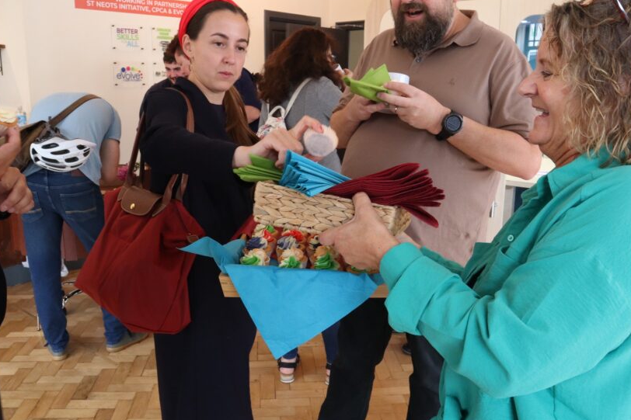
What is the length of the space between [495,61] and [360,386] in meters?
1.22

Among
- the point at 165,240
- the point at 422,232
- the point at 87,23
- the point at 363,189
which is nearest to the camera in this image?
the point at 363,189

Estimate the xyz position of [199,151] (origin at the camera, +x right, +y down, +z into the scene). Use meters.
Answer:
(-0.28, -0.14, 1.30)

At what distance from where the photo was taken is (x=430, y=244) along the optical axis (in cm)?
180

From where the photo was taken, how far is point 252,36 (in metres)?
6.86

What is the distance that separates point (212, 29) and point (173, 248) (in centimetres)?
64

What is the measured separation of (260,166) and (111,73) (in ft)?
15.9

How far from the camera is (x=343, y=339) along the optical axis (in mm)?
1980

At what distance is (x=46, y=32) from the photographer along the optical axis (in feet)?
16.4

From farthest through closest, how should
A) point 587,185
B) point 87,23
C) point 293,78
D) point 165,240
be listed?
point 87,23, point 293,78, point 165,240, point 587,185

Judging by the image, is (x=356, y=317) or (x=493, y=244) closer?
(x=493, y=244)

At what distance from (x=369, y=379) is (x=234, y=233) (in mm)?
784

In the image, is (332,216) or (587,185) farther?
(332,216)

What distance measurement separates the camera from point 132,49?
5590mm

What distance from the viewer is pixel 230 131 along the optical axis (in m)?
1.68

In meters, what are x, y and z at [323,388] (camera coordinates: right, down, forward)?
(0.04, 0.94, 2.86)

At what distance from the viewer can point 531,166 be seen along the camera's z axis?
5.70 feet

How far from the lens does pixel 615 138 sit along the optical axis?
2.99 ft

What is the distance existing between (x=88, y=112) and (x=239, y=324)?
186 centimetres

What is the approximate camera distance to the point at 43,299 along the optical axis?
10.2 ft

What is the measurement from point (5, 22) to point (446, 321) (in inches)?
222

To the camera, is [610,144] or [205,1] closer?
[610,144]

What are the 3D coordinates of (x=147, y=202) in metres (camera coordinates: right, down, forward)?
(-0.47, -0.02, 1.52)
